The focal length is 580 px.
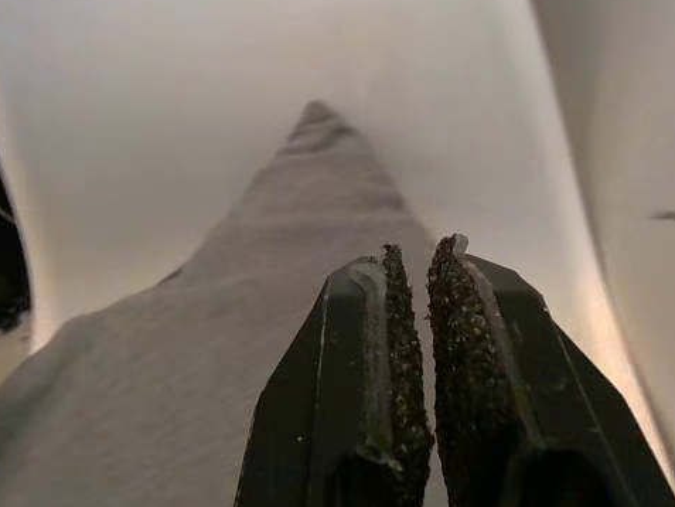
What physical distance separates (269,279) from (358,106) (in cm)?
12.8

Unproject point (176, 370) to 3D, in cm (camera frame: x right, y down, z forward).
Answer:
(-7.7, 5.6, 28.0)

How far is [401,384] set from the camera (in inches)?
2.69

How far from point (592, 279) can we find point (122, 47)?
326 mm

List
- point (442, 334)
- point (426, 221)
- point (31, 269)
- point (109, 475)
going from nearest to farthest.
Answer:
point (442, 334), point (109, 475), point (426, 221), point (31, 269)

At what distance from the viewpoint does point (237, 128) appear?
370 millimetres

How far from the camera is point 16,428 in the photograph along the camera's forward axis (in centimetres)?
27.8

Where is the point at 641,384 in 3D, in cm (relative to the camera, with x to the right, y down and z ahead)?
(18.5, 8.0, 34.5)

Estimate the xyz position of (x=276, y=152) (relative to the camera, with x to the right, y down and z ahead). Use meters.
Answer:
(-0.040, -0.066, 0.373)

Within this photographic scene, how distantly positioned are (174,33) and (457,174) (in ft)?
0.629

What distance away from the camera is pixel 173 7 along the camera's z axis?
1.084ft

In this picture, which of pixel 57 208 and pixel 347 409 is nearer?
pixel 347 409

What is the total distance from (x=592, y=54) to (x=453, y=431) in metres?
0.306

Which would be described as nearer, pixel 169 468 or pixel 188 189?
pixel 169 468

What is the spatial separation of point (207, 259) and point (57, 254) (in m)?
0.153

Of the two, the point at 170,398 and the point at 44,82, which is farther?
the point at 44,82

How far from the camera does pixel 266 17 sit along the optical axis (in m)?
0.333

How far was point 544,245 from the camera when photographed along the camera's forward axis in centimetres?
36.3

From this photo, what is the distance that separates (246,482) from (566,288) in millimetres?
343

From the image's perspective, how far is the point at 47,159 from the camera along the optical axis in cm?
37.1

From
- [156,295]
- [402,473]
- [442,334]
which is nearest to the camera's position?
[402,473]

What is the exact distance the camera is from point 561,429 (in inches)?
2.42

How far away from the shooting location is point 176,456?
25.9 cm
